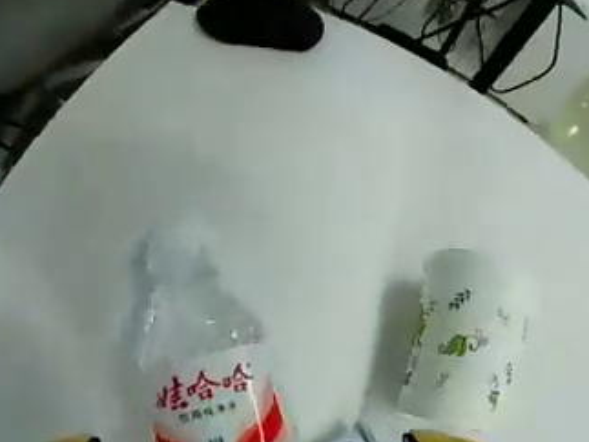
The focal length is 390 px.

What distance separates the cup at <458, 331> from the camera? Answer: 15.9 cm
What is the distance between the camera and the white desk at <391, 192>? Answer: 24.9 cm
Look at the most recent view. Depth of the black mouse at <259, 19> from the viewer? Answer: 27.8 cm
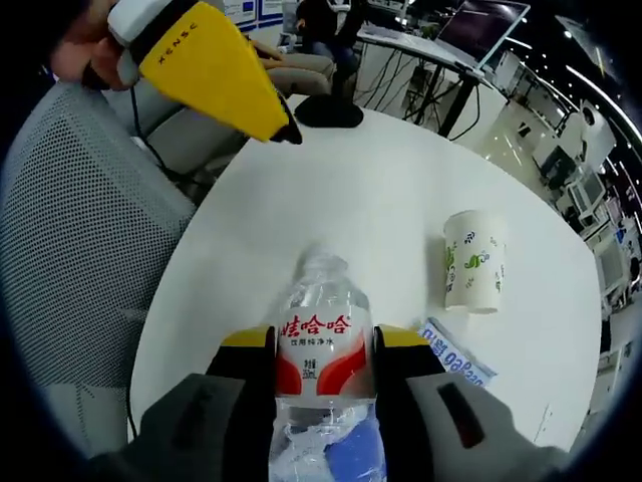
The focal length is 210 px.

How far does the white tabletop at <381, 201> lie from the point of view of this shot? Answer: 22.0 cm
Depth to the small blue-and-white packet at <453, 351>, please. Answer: 13.4 cm
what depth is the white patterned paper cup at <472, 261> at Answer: 14.1 cm
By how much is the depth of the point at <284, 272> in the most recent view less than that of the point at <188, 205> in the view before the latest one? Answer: 3.5 cm
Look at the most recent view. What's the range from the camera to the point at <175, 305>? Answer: 14.6 cm
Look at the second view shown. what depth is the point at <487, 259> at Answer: 13.4 cm
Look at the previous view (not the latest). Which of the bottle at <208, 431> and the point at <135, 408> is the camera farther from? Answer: the point at <135, 408>
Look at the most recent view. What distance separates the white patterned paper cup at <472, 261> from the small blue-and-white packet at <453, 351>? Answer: 7.7 cm
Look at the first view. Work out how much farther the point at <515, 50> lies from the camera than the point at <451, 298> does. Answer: 36.5 cm
